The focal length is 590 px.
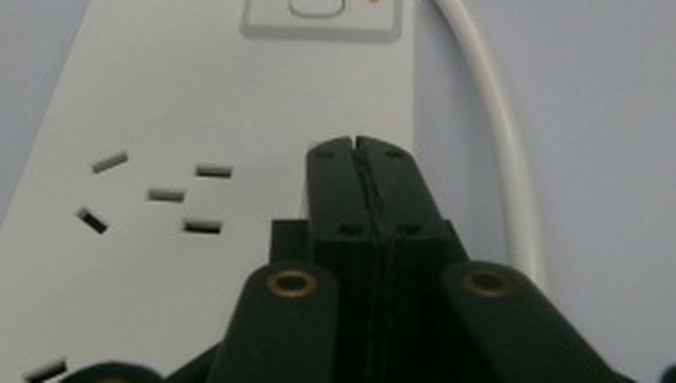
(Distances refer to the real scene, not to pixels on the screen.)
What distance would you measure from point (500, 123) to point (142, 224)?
0.273 ft

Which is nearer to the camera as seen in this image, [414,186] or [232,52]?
[414,186]

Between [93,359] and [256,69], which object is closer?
[93,359]

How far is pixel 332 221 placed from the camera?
0.082 m

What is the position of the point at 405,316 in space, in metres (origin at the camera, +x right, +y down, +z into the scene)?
(0.009, 0.016, 0.080)

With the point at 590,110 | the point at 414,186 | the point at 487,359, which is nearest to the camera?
the point at 487,359

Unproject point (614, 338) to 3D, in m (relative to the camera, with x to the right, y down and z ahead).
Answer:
(0.059, 0.031, 0.133)

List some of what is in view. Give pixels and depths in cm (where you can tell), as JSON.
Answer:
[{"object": "white power strip", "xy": [218, 104], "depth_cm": 13.2}, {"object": "white cord", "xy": [495, 118]}]

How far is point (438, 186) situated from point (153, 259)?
72 mm

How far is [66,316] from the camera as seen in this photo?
4.34 inches

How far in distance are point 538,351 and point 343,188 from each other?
37mm

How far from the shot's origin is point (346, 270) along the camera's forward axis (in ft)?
0.259

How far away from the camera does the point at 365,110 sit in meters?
0.131

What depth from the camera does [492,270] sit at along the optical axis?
0.077 metres

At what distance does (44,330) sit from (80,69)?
0.064 metres

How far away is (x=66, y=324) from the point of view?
0.110 meters

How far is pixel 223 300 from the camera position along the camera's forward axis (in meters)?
0.111

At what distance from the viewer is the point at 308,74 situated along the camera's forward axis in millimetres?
136
